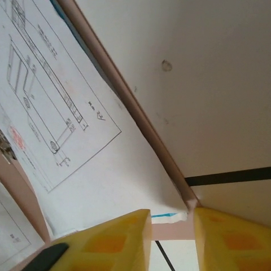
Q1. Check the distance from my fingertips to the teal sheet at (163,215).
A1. 1.4 centimetres

